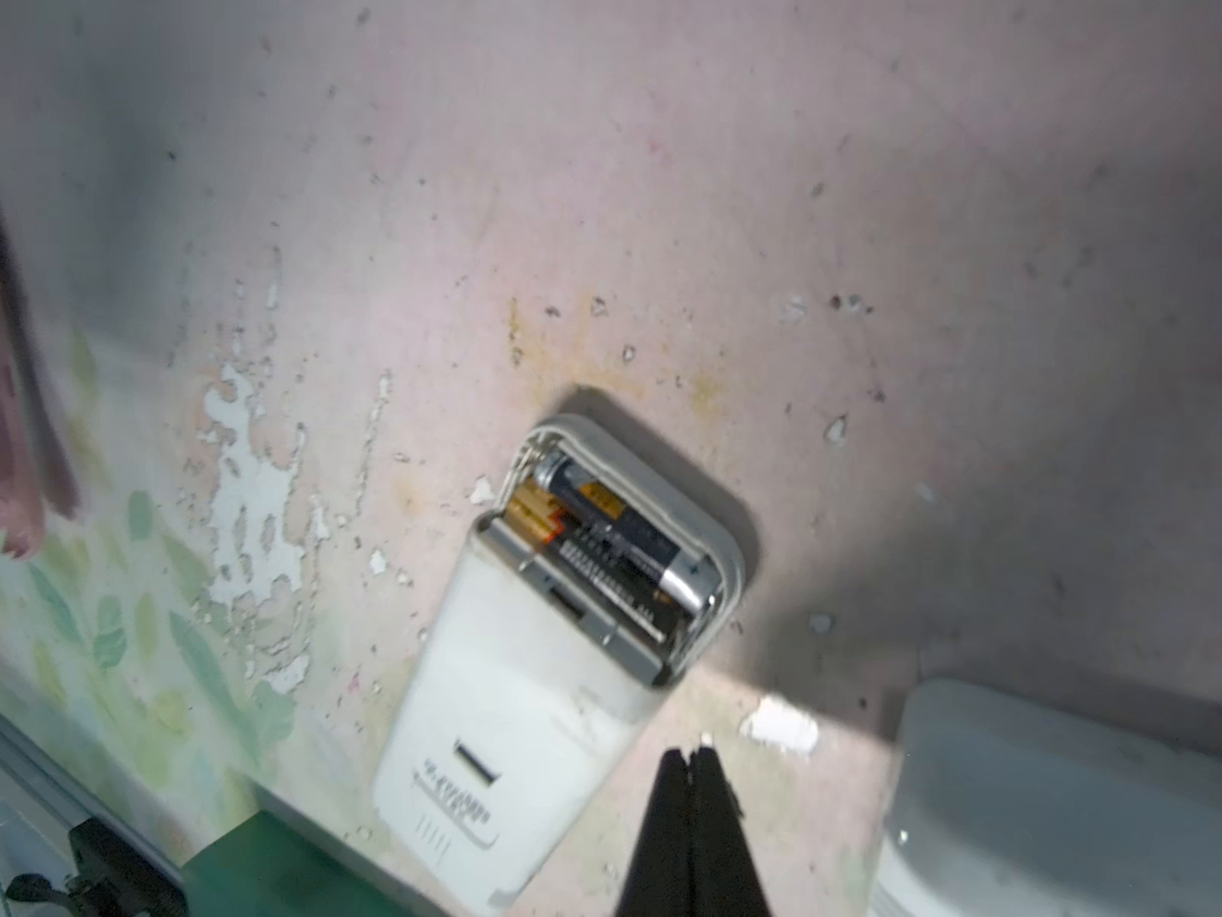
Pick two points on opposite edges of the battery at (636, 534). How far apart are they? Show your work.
Physical span ≈ 4.4 cm
Edge pixels: (543, 457), (713, 598)
Apparent span = √((713 - 543)² + (598 - 457)²) = 221 px
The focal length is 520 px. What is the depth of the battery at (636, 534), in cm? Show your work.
Distance from the camera = focal length × physical span / apparent span = 520 × 4.4 / 221 = 10.4 cm
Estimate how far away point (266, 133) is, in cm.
13.0
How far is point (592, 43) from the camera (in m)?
0.094
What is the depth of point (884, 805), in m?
0.106
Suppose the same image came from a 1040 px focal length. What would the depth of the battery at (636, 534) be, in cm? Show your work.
Distance from the camera = focal length × physical span / apparent span = 1040 × 4.4 / 221 = 20.7 cm
